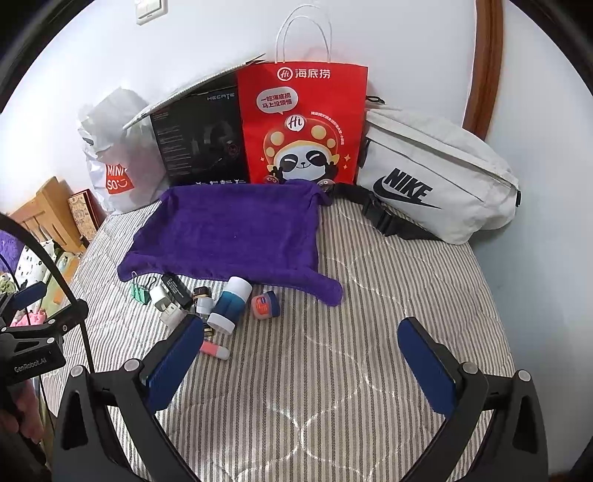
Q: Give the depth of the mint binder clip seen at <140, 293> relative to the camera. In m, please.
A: It's about 0.30 m away.
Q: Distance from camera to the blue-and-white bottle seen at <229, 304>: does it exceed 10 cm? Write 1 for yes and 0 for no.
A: 1
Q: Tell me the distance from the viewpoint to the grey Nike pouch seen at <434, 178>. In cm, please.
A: Estimated at 33 cm.
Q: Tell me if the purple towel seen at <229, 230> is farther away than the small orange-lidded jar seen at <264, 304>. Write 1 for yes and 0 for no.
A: 1
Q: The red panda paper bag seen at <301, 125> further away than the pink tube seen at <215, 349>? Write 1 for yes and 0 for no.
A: 1
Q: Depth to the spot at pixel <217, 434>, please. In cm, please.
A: Somewhere near 19 cm.
